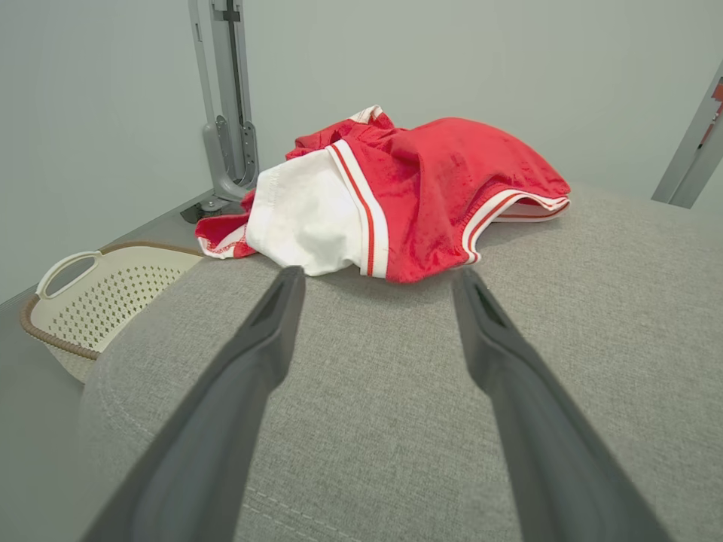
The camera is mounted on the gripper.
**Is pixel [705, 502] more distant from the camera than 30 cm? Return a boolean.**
False

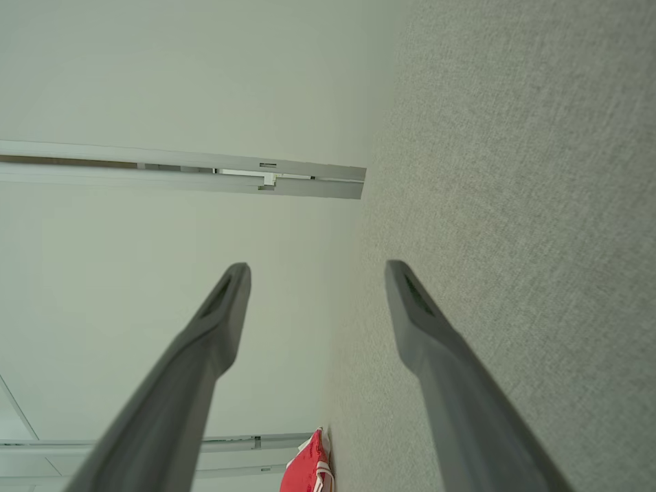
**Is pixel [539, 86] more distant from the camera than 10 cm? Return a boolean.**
True

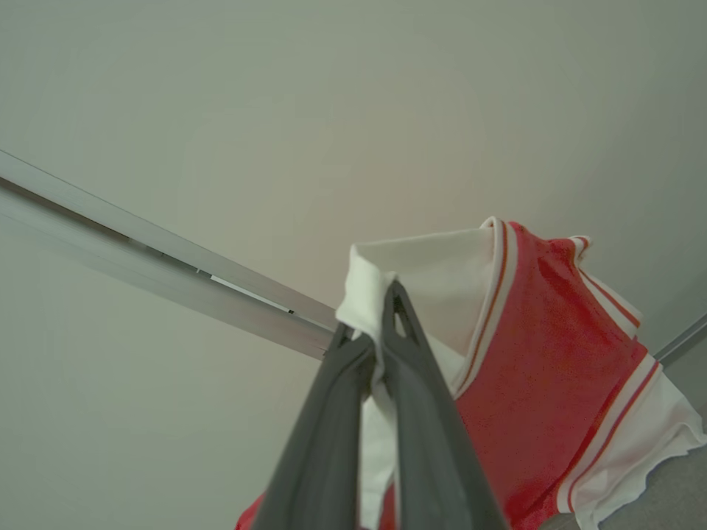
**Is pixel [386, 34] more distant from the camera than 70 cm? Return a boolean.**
False

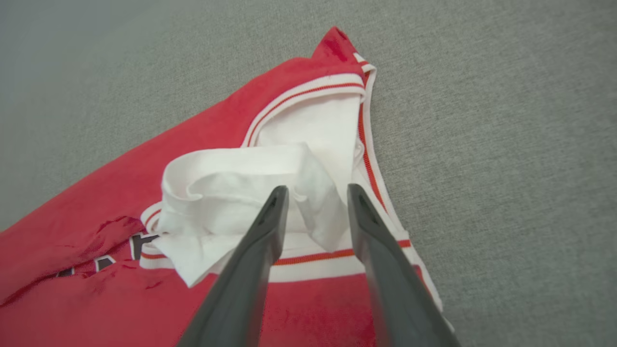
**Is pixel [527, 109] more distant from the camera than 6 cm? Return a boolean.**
True

